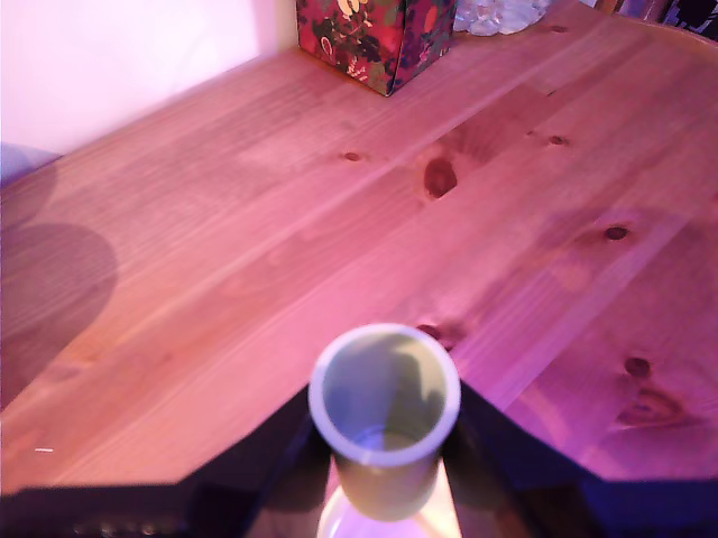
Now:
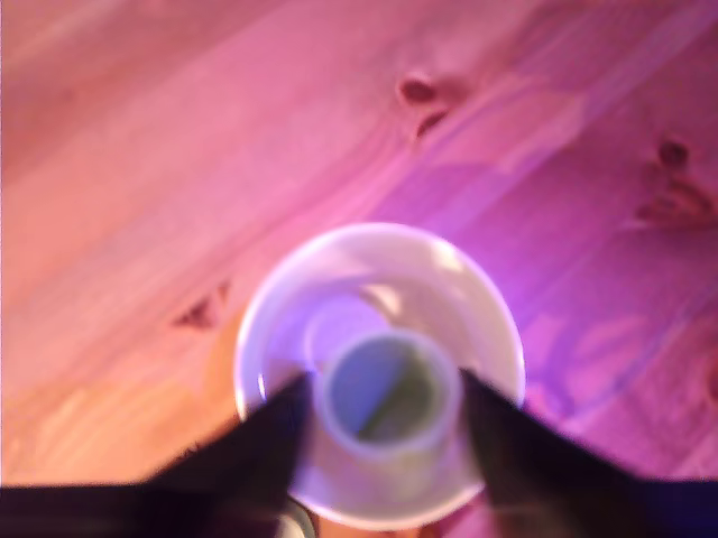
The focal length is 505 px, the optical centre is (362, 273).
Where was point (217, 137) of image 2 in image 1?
[278, 379]
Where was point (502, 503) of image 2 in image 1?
on the gripper
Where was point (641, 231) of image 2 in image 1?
[626, 432]
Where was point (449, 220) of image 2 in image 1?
hidden
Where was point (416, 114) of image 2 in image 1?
hidden
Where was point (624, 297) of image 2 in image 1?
hidden
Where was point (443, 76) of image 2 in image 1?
[445, 321]
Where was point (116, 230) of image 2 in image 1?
[200, 462]
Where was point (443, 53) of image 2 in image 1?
[443, 303]
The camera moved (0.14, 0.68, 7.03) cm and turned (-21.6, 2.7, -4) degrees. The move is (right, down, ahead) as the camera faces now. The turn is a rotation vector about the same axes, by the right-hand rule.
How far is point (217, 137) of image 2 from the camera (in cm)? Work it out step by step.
In image 1: (278, 379)
Lens distortion: small
With the camera's turn undone = (278, 379) rotated by (21.6, -2.7, 4) degrees = (253, 179)
Disparity in y = 179 − 137 = 42 px
Pixels from centre = 179 − 273 = -94 px
Depth = (focal length × move down − pixels from centre × move ahead) / disparity = (505 × 0.68 − (-94) × 7.03) / 42 = (343.4 − (-660.82)) / 42 = 1004.22 / 42 = 23.9 cm
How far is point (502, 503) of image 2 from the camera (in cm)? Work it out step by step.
In image 1: it moves with the camera, so can't triangulate
Depth ≈ 9.4 cm
